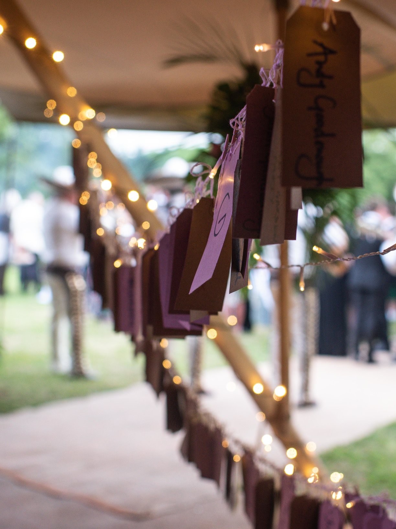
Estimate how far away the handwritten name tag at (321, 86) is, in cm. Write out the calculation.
Endpoints: (321, 7), (321, 187)
Real size ≈ 24.6 cm
Size in the image = 187 - 7 = 180 px
Focal length ≈ 630 px
Depth = focal length * real size / size in the image = 630 * 24.6 / 180 = 86.1 cm
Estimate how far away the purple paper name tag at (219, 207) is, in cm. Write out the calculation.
Endpoints: (241, 135), (202, 285)
Real size ≈ 24.2 cm
Size in the image = sqrt((241 - 202)^2 + (285 - 135)^2) = 155 px
Depth = focal length * real size / size in the image = 630 * 24.2 / 155 = 98.4 cm
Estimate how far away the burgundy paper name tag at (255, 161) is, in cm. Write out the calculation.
Endpoints: (262, 86), (245, 238)
Real size ≈ 23.1 cm
Size in the image = sqrt((262 - 245)^2 + (238 - 86)^2) = 153 px
Depth = focal length * real size / size in the image = 630 * 23.1 / 153 = 95.1 cm
